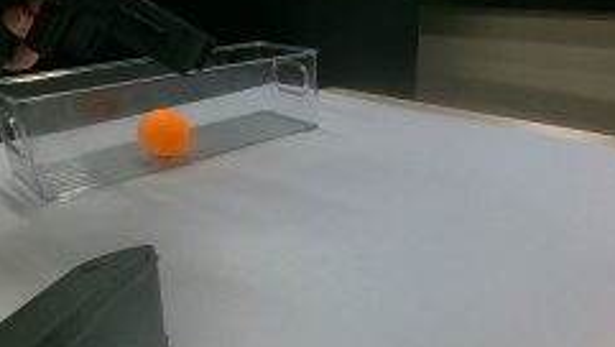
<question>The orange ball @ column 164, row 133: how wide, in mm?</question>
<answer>Best guess: 38 millimetres.</answer>
